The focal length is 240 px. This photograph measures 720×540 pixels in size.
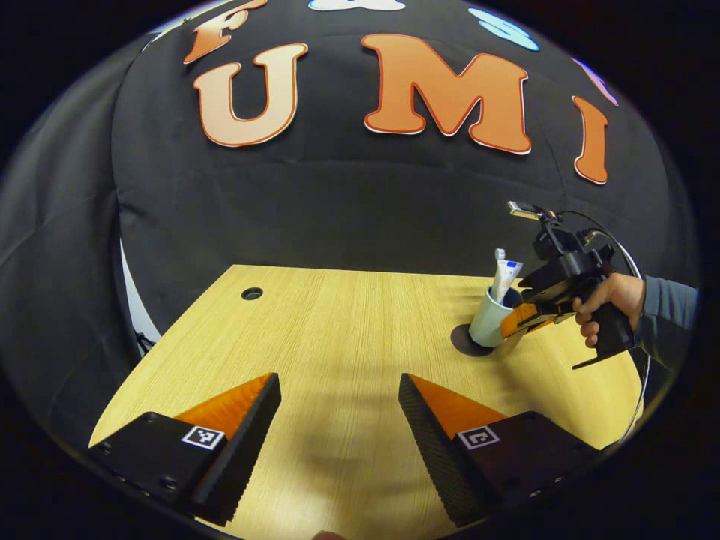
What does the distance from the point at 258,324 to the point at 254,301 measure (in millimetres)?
95

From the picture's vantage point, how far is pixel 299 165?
1.647 ft

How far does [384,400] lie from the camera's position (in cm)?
34.6

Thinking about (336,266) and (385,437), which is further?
(336,266)

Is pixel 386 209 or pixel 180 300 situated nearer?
pixel 386 209

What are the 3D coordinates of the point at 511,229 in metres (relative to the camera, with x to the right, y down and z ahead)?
(0.432, -0.129, 0.578)

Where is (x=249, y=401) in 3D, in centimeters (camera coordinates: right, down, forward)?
(-5.5, 7.6, 9.5)

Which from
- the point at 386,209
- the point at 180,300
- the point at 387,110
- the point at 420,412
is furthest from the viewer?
the point at 180,300

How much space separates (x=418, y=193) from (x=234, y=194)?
47.4 centimetres

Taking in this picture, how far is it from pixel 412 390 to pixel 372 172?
510 mm

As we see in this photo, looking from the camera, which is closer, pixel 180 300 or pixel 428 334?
pixel 428 334

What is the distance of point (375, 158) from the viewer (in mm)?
488

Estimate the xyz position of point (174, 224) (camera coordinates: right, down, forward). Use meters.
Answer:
(-0.604, -0.175, 0.603)

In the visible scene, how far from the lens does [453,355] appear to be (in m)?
0.441

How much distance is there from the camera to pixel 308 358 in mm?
417

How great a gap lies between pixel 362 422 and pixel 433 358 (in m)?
0.206

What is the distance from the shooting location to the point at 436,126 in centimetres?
42.2

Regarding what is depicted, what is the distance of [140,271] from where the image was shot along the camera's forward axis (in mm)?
738

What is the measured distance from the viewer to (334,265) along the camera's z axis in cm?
67.5

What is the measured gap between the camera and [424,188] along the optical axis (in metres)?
0.527

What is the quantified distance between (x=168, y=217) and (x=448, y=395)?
868 millimetres

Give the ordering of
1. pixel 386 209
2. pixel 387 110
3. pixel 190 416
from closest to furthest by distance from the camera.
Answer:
pixel 190 416 < pixel 387 110 < pixel 386 209

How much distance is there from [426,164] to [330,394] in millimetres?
564
